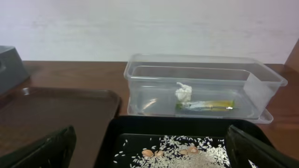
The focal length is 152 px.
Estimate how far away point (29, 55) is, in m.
0.608
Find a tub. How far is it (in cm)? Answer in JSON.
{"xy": [205, 89], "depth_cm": 34.6}
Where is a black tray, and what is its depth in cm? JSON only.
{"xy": [140, 128], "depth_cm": 29.8}
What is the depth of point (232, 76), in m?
0.406
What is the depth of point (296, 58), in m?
0.564
